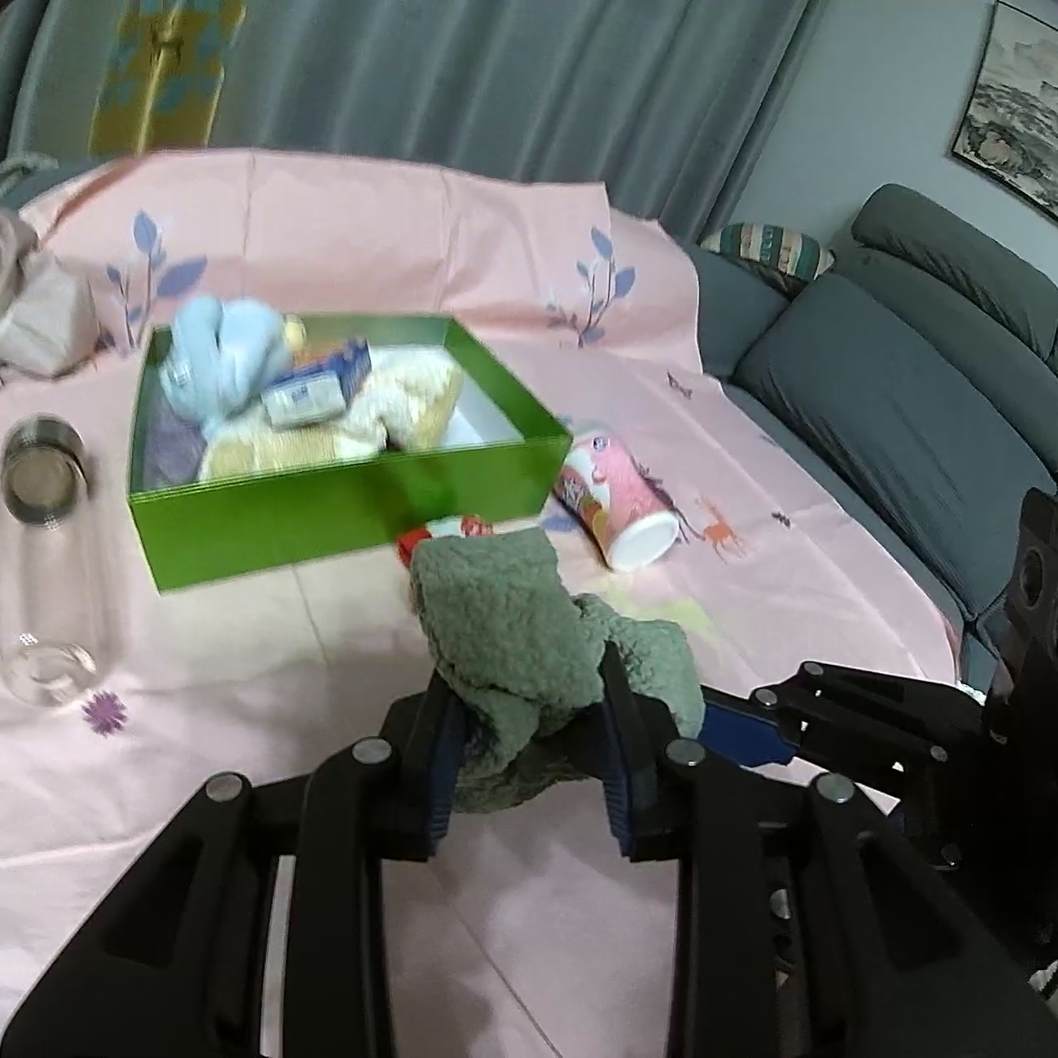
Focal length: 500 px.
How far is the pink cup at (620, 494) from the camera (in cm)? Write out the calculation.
Physical span ~ 5.8 cm
Opposite edges: (581, 525), (646, 476)
Apparent span = sqrt((646 - 581)**2 + (525 - 476)**2) = 81 px
Distance from the camera = focal length * physical span / apparent span = 500 * 5.8 / 81 = 35.8 cm
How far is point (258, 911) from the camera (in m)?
0.049
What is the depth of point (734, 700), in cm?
12.5
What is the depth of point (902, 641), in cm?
40.8
